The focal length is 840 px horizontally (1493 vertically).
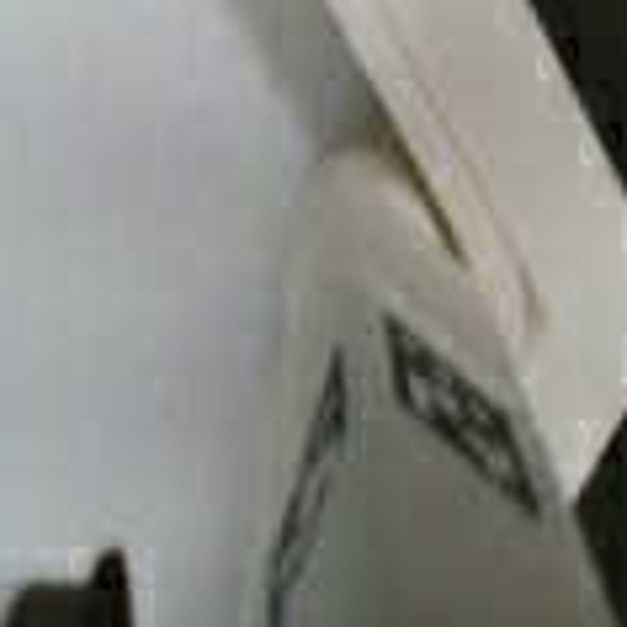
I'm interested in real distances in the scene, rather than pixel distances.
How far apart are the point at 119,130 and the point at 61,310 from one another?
0.082 ft

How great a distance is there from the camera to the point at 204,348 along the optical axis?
0.188 meters

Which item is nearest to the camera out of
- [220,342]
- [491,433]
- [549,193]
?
[491,433]

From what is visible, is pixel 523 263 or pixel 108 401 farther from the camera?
pixel 108 401

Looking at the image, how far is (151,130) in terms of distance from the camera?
17.9cm

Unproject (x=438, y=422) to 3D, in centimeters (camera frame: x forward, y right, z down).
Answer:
(9.4, 1.4, 0.7)

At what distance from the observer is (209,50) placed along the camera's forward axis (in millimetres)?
176

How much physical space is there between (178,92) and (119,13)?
14 millimetres

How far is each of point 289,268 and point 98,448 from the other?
0.155 ft

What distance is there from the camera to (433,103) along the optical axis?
0.157 m

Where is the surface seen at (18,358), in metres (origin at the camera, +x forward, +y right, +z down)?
(0.186, -0.061, 0.005)

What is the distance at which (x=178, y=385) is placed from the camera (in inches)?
7.43

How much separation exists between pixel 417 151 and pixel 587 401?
1.86 inches

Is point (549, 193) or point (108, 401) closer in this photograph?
point (549, 193)

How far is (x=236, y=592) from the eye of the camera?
0.649ft

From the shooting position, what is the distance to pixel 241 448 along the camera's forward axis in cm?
19.2

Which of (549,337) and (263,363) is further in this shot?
(263,363)

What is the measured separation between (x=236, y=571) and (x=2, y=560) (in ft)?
0.161

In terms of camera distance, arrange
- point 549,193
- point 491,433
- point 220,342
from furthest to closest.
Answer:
point 220,342
point 549,193
point 491,433

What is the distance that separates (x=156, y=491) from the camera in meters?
0.193

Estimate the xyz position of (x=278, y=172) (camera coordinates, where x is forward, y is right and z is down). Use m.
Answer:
(0.182, -0.007, -0.017)

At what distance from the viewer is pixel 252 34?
0.176m

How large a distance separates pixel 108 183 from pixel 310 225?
0.143ft
